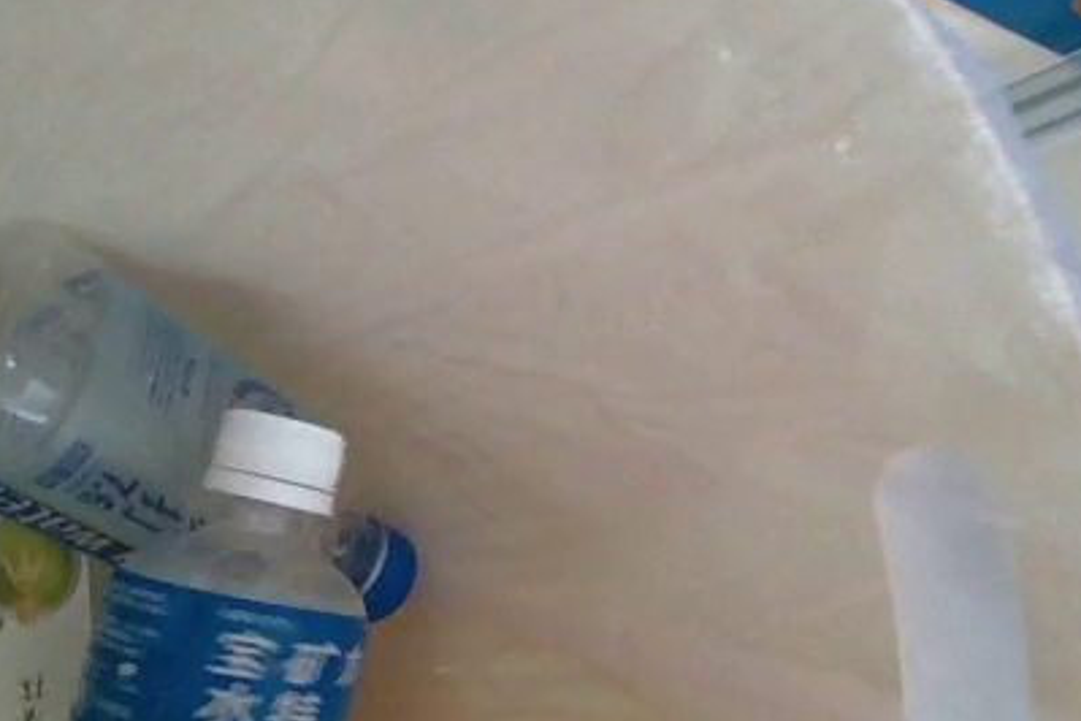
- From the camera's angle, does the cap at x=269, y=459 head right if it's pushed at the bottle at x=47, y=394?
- No.
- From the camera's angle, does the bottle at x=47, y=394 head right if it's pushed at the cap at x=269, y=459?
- Yes.
